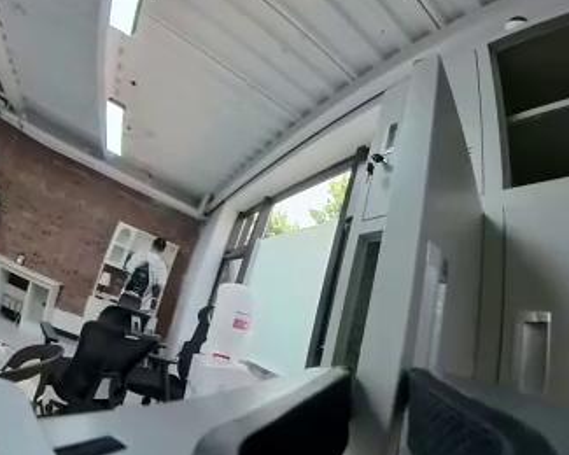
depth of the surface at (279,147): 2.63 metres
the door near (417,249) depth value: 0.10 metres
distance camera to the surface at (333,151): 2.19 metres
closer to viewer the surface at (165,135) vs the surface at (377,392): the surface at (377,392)
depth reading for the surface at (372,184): 0.55 metres
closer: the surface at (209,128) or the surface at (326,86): the surface at (326,86)
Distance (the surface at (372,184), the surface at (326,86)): 1.76 metres
